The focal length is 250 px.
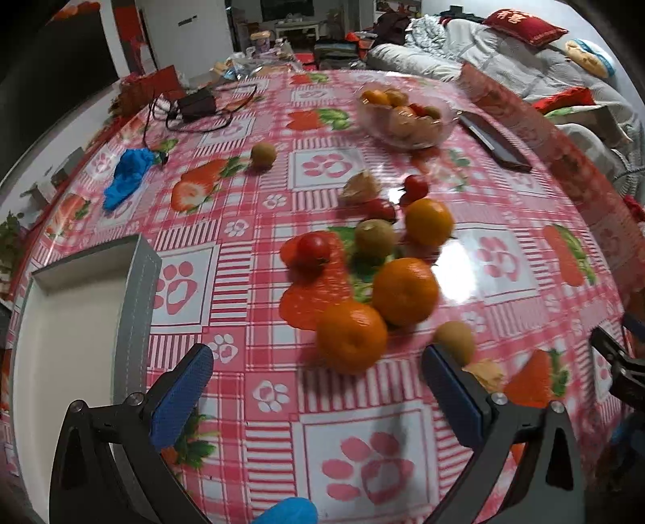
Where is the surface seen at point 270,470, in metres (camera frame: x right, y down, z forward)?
(-0.024, 0.102, 0.098)

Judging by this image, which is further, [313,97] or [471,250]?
[313,97]

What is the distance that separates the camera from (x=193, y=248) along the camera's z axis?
0.580 ft

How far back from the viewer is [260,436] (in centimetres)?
10.9

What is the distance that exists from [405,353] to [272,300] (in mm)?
85

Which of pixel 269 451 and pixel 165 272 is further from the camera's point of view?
pixel 165 272

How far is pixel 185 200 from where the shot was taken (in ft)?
0.686

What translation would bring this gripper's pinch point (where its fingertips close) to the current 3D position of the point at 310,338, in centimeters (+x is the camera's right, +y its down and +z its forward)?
(-0.3, 0.1, 0.6)

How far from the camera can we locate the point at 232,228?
0.183 m

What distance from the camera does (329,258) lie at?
0.151 metres

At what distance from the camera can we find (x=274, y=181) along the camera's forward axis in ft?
0.692

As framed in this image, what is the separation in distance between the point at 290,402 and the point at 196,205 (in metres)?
0.183

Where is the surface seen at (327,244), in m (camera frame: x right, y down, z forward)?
(0.007, -0.019, 0.152)

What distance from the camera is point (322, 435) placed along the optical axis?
108mm

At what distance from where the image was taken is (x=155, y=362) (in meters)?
0.131

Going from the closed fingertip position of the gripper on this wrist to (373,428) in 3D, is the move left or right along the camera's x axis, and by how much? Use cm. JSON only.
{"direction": "right", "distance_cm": 3.0}

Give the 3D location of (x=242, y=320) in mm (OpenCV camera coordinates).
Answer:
(-45, 27, 144)

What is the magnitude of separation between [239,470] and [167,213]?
0.718 feet

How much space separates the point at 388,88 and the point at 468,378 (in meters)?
0.325

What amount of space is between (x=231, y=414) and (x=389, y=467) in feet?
0.293

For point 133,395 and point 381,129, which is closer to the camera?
point 133,395

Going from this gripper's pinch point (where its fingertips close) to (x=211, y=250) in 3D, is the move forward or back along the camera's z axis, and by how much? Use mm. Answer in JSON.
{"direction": "forward", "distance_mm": 43}

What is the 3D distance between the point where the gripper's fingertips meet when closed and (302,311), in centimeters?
2.2

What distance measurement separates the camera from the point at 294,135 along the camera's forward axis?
256 millimetres

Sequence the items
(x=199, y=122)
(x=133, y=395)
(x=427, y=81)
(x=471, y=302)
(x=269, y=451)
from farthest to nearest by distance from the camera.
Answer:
1. (x=427, y=81)
2. (x=199, y=122)
3. (x=471, y=302)
4. (x=269, y=451)
5. (x=133, y=395)

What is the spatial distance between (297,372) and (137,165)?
1.014 feet

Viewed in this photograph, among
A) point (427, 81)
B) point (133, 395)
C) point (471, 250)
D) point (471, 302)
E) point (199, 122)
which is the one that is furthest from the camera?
point (427, 81)
